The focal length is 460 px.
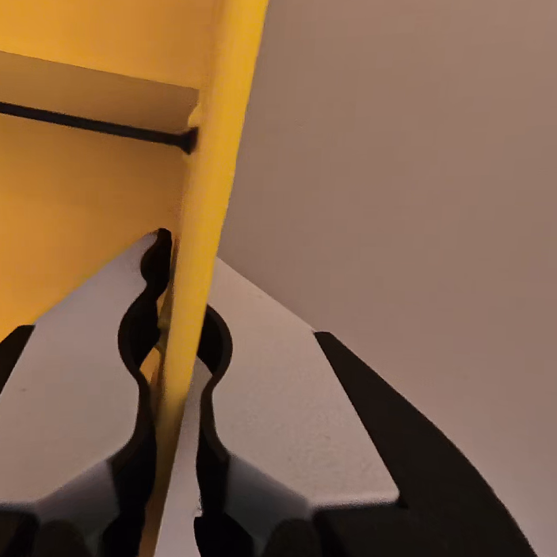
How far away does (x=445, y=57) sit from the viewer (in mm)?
155

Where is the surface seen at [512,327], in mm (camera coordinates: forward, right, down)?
(201, 85, 18)

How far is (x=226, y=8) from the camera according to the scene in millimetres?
76

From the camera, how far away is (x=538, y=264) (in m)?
0.189

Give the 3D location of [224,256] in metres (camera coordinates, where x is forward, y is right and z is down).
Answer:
(0.183, -0.024, -0.009)

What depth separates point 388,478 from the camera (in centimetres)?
7.2

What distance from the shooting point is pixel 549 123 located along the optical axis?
16.6 centimetres

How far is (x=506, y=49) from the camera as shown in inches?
6.10

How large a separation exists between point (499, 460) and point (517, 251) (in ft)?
0.344

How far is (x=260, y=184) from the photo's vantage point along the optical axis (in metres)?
0.170

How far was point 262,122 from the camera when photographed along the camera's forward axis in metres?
0.160

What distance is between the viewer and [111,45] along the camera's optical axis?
0.140 m

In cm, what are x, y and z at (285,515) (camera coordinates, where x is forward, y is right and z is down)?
(6.7, 0.0, 3.3)
